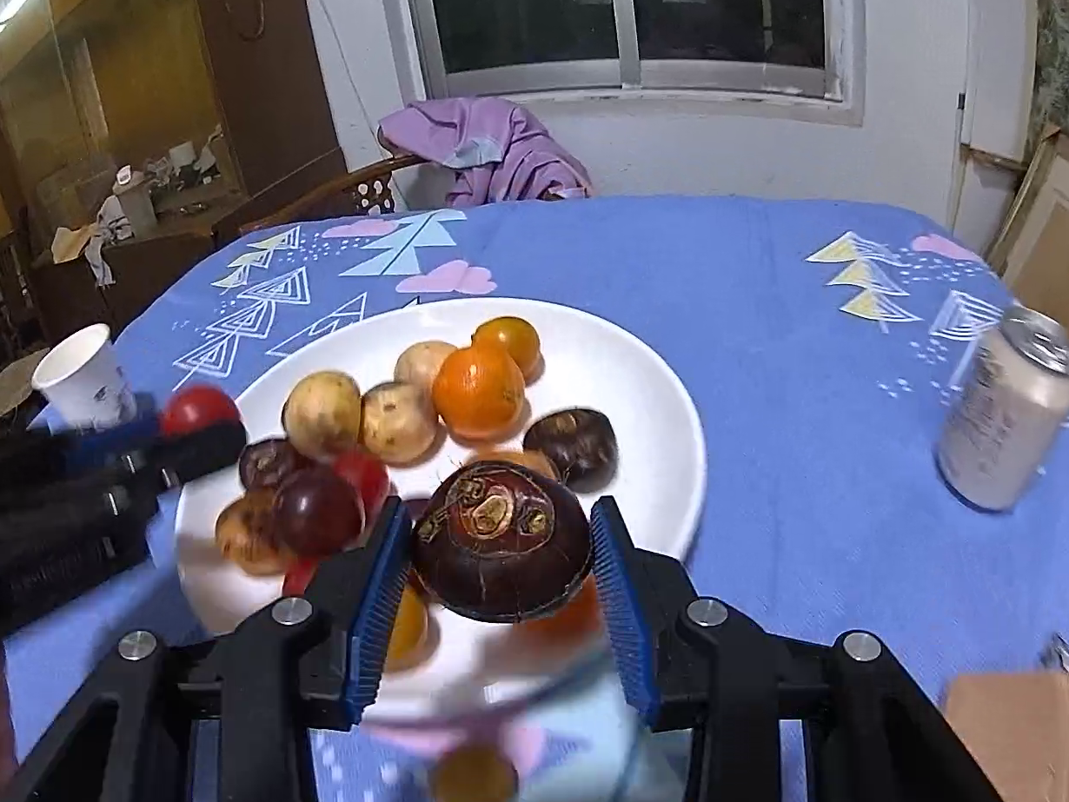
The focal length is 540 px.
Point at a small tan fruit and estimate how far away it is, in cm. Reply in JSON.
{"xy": [471, 779], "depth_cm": 13.6}
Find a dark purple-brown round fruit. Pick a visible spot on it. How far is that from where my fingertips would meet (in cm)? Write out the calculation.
Where the fingertips would meet: at (506, 522), depth ~ 12.9 cm
Dark purple-brown round fruit: at (501, 537), depth ~ 11.0 cm
Ahead = object depth - fingertip depth = 11.0 - 12.9 = -1.9 cm
Right of the fingertips ~ -0.1 cm
Down from the fingertips ~ -0.2 cm
Total distance = sqrt(ahead**2 + right**2 + down**2) = sqrt((-1.9)**2 + (-0.1)**2 + (-0.2)**2) = 1.9 cm
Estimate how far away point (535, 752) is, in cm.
15.9
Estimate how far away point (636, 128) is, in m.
1.172
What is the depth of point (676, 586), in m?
0.087
